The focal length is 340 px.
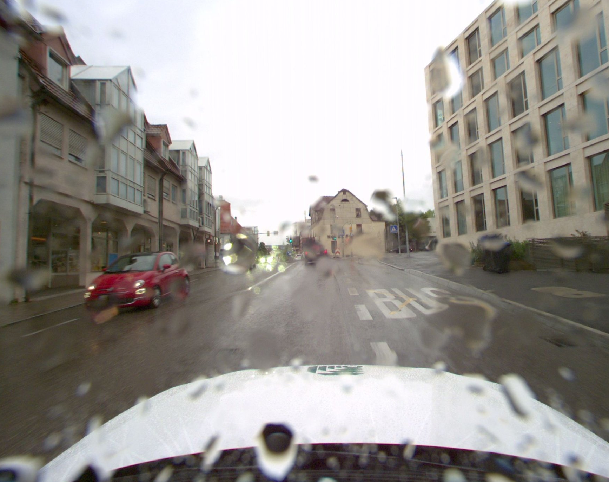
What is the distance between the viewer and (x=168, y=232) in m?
26.5

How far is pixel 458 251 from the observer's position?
31.4m

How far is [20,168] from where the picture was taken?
38.2ft

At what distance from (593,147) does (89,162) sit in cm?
2556

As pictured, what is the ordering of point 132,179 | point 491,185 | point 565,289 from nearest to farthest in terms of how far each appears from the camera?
point 565,289
point 132,179
point 491,185

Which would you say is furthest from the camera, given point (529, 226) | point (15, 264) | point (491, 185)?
point (491, 185)

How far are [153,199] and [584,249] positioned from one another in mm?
21536

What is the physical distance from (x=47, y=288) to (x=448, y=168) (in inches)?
1252

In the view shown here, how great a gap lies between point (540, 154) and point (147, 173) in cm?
2485

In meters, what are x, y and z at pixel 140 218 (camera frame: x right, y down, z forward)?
(-8.93, -1.23, 19.52)

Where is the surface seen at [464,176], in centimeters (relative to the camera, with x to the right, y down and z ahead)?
(1473, -582, 2999)

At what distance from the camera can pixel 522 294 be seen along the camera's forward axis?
7.32 m

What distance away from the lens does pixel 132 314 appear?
8943mm

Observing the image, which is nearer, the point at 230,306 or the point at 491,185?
the point at 230,306

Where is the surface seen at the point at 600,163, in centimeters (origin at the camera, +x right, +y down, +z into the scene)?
(1663, -430, 1778)

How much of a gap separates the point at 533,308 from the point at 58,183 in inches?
601

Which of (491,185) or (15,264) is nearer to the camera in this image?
(15,264)

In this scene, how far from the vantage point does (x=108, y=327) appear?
29.4 feet

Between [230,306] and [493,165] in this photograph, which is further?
[493,165]

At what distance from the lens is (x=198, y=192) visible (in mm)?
27532

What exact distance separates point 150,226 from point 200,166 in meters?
10.3

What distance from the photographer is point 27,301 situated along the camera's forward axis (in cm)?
1149

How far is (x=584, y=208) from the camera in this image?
60.9 ft
